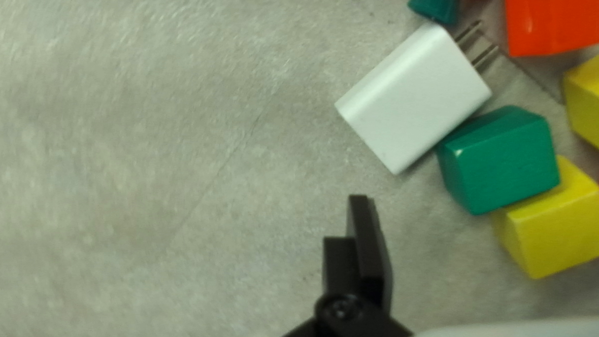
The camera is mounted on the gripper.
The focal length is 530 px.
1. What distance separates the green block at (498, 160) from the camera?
22.2 centimetres
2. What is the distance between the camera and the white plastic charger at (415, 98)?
21.8 centimetres
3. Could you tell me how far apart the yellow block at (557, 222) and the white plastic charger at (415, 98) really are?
8.5 centimetres
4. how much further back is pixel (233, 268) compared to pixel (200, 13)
3.6 centimetres
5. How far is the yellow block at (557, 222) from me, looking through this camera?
23.1 centimetres
